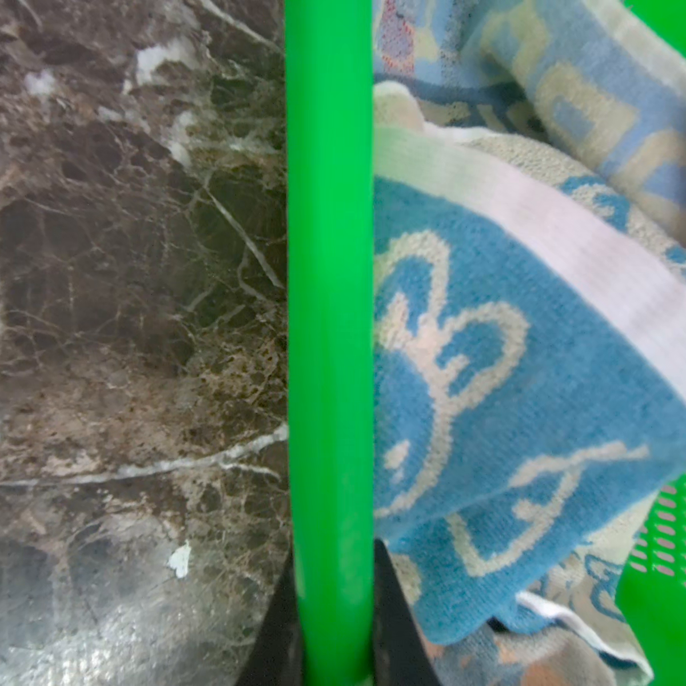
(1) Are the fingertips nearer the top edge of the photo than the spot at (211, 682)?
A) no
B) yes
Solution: B
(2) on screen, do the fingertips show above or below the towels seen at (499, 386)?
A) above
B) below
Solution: B
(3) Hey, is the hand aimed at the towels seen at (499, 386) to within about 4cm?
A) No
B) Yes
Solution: A
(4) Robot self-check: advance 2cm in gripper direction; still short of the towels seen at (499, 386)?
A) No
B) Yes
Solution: A
